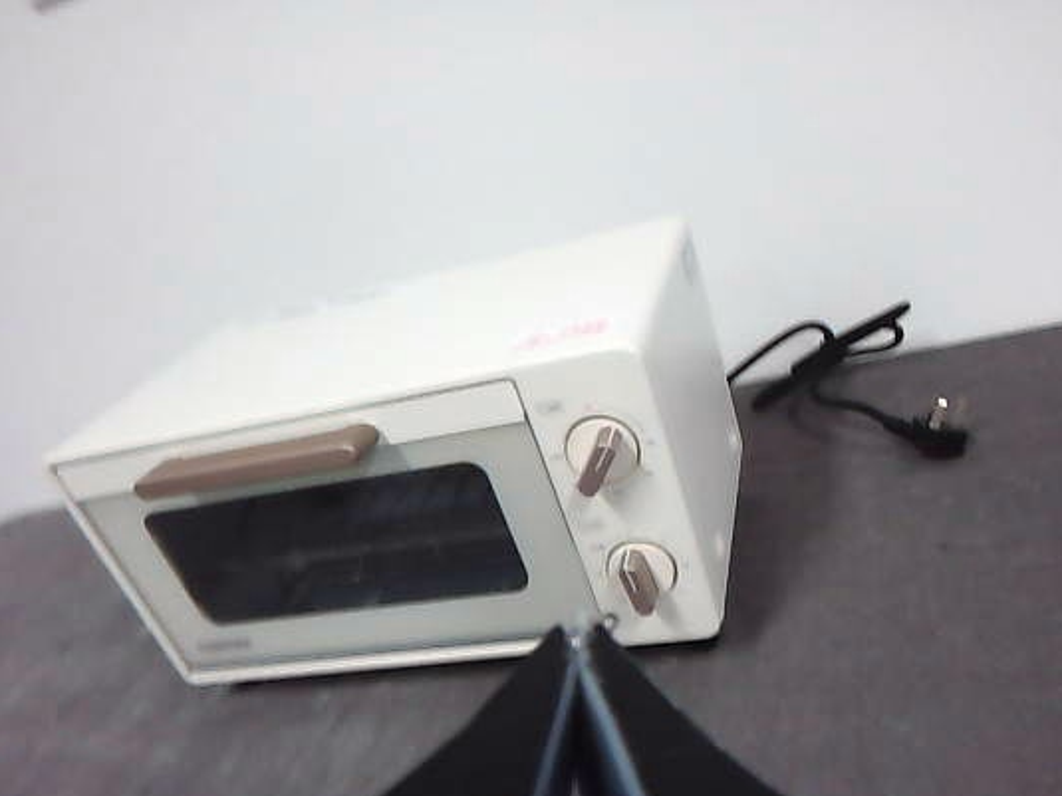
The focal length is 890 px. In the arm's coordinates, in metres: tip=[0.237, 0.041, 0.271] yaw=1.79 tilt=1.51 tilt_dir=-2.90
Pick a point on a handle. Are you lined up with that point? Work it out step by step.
Handle: pixel (324, 451)
Spot straight below the gripper: below the image
Offset right in the image ≈ -0.145 m
Offset up in the image ≈ 0.291 m
Image right, in the arm's axes = (cos(yaw), sin(yaw)) = (cos(1.79), sin(1.79)) = (-0.217, 0.976)
Image up, in the arm's axes = (-sin(yaw), cos(yaw)) = (-0.976, -0.217)
Move = offset right * image right + offset up * image up = -0.145 * (-0.217, 0.976) + 0.291 * (-0.976, -0.217) = (-0.253, -0.205) m
Target = tip + move = (0.237, 0.041) + (-0.253, -0.205) = (-0.016, -0.164) m
Length of the move = sqrt((-0.253)^2 + (-0.205)^2) = 0.326 m
Lined up (within 0.02 m)? 0.326 >= 0.02, so no
